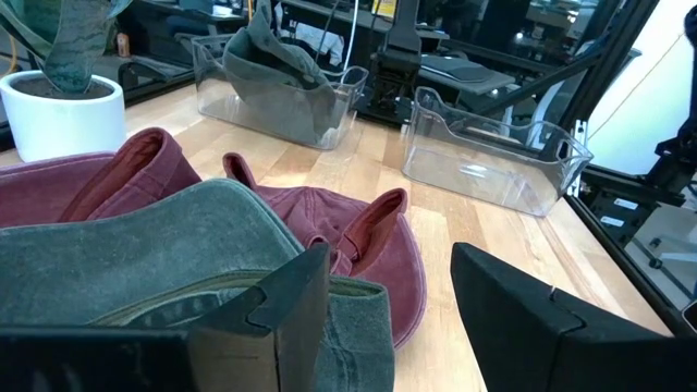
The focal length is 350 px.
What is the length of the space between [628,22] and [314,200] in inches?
24.61

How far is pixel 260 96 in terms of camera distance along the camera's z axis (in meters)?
0.495

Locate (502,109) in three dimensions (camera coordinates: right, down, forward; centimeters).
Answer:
(30.7, -18.5, 71.3)

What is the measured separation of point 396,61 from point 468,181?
0.928ft

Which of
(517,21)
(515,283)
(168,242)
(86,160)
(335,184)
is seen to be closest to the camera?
(515,283)

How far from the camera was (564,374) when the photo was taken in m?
0.056

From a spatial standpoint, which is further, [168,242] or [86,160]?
[86,160]

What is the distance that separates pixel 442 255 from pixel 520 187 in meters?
0.202

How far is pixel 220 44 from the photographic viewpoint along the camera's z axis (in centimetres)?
54.8

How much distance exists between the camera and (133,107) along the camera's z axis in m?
0.523

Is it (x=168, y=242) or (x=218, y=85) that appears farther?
(x=218, y=85)

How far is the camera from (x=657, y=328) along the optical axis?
0.359 meters

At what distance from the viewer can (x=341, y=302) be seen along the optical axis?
165 mm

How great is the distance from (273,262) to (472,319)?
0.385 feet

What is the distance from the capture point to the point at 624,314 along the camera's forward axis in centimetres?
36.4

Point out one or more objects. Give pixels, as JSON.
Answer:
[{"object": "clear bin", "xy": [327, 126]}]

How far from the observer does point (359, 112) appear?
2.390 ft

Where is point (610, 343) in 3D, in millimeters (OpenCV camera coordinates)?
(35, 20, 48)
